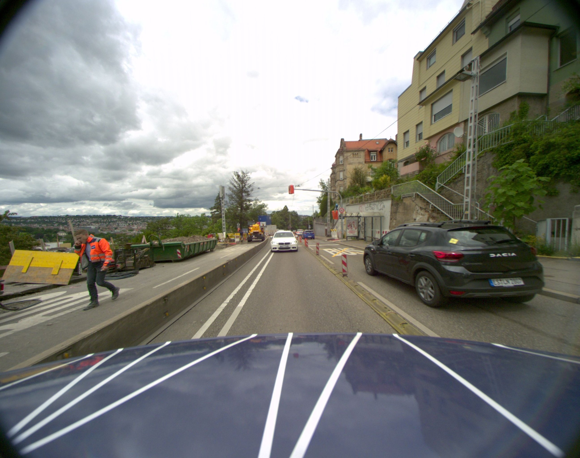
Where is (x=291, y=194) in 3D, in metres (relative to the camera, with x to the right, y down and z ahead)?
(0.08, -4.23, 23.66)

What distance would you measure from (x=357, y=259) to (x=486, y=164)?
8.97 m

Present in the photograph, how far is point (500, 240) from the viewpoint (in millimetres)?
2824

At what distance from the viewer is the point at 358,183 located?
39.4 m

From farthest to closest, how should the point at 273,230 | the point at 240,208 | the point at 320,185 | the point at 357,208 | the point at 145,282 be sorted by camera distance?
the point at 320,185, the point at 273,230, the point at 240,208, the point at 357,208, the point at 145,282

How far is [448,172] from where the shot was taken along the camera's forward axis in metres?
14.8

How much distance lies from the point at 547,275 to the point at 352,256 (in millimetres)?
8971

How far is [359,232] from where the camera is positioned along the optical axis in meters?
22.2

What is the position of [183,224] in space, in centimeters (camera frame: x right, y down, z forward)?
(-3454, -210, 6556)

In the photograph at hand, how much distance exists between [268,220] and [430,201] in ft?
157

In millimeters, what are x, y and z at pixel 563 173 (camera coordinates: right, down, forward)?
(10685, -2254, 7993)

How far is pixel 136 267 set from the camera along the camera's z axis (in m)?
8.58

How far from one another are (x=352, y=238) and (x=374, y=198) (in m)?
5.43

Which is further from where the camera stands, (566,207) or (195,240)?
(195,240)

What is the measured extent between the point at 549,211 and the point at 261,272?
12293 millimetres

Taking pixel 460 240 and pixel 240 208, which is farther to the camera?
pixel 240 208

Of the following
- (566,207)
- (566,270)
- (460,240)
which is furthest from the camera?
(566,207)

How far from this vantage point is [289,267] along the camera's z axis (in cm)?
886

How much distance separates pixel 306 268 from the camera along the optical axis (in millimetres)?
8535

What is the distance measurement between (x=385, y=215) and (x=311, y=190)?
891cm

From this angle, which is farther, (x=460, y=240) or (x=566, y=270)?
(x=460, y=240)

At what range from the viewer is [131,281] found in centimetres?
734

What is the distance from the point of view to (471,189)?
9732 mm
